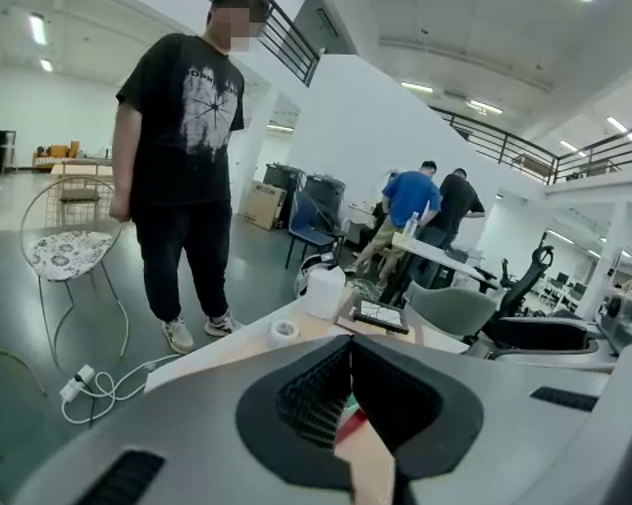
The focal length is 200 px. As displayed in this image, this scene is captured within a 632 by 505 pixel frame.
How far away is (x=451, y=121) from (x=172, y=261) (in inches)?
211.44

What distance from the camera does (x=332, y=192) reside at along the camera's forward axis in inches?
110.94

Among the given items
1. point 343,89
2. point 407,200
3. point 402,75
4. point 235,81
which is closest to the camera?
point 235,81

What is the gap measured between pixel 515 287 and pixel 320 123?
3.627 m

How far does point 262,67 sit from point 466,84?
499.2 cm

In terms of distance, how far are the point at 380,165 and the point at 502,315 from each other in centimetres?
265.0

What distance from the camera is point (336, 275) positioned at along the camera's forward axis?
54.7 centimetres

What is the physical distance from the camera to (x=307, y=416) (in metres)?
0.067

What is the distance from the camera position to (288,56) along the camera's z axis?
8.648 ft

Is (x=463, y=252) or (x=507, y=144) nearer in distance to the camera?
(x=463, y=252)

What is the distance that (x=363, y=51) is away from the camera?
3792 millimetres

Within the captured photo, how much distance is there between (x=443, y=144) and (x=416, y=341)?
10.709 ft

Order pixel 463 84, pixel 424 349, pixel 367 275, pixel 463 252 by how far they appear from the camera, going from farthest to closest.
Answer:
pixel 463 84 → pixel 367 275 → pixel 463 252 → pixel 424 349

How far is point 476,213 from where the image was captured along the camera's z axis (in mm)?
1861

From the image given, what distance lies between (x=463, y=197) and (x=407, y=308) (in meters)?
1.562

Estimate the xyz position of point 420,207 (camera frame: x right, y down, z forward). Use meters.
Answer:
(1.064, -0.462, 1.841)

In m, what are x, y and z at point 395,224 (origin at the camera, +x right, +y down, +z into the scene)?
(0.830, -0.292, 1.984)

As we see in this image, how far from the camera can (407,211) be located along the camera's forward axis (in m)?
1.903

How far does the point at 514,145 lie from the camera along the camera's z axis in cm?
282.8

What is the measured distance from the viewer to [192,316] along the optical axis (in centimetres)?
119.2

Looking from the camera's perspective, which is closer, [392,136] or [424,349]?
[424,349]

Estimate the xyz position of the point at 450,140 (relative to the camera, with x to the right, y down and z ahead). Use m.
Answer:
(2.046, -1.754, 2.419)

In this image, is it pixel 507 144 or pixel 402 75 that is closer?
pixel 507 144
